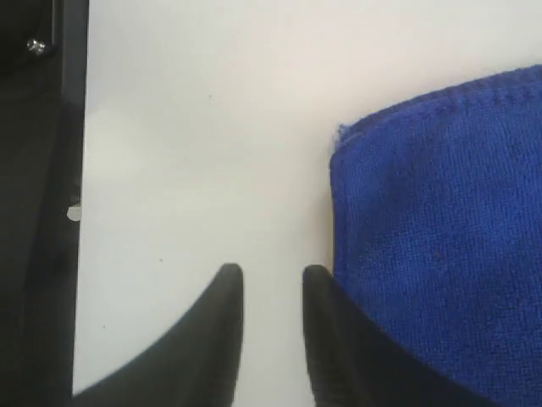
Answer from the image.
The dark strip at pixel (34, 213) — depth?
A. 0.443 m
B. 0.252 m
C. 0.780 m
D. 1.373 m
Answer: B
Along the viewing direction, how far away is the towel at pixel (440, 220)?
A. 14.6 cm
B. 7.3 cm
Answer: A
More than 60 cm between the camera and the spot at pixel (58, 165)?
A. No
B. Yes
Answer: A
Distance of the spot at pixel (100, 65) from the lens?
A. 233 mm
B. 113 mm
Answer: A
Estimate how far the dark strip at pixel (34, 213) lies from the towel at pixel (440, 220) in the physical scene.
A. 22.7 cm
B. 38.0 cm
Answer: A
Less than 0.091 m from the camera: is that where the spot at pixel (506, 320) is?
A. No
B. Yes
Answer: A
